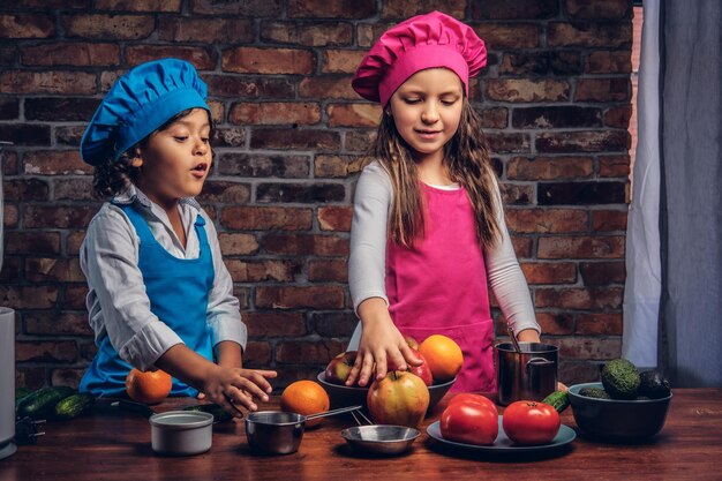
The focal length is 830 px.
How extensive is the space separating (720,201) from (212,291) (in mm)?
1354

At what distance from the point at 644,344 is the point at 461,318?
2.66 ft

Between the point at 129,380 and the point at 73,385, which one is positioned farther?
the point at 73,385

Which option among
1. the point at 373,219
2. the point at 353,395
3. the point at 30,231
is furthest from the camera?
the point at 30,231

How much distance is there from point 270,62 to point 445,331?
1065 millimetres

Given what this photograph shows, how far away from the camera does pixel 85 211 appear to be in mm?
2562

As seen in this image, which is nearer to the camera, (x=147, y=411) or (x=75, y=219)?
(x=147, y=411)

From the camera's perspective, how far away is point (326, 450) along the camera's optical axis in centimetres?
124

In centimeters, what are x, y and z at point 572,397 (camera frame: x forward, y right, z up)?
(131, 33, -25)

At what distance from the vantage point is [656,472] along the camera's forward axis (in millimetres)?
1147

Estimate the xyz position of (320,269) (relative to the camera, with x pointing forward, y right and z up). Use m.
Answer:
(2.62, -0.13, -0.09)

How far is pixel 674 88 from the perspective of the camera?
242 centimetres

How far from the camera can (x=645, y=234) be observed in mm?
2566

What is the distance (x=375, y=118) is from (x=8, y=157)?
114cm

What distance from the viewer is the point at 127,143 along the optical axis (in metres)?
1.91

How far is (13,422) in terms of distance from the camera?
1219mm

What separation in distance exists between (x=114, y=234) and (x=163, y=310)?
221mm

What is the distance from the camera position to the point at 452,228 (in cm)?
208

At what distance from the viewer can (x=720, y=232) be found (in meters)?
2.19

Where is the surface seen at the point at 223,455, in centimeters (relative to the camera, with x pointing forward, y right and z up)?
(122, -20, -32)

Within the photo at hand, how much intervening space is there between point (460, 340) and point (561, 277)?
742mm

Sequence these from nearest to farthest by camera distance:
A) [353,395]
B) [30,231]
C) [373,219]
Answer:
1. [353,395]
2. [373,219]
3. [30,231]

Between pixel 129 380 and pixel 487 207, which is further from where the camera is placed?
pixel 487 207
